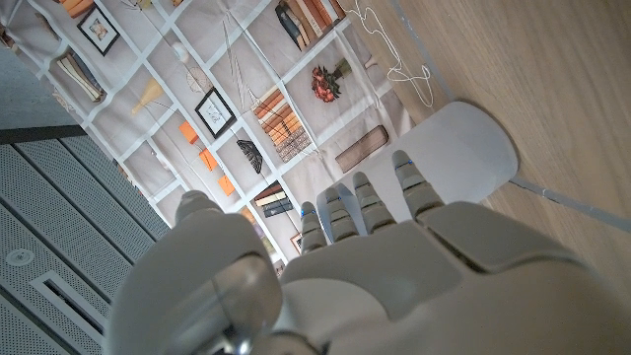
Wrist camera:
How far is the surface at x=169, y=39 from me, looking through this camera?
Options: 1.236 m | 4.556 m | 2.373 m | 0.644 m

0.644 m

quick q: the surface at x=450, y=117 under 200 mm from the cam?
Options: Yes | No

No

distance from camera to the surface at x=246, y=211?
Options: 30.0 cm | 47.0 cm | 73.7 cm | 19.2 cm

73.7 cm

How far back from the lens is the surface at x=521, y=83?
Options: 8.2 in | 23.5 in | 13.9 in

8.2 in

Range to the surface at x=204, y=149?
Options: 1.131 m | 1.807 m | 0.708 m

0.708 m

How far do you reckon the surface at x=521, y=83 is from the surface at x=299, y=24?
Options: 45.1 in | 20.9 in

20.9 in

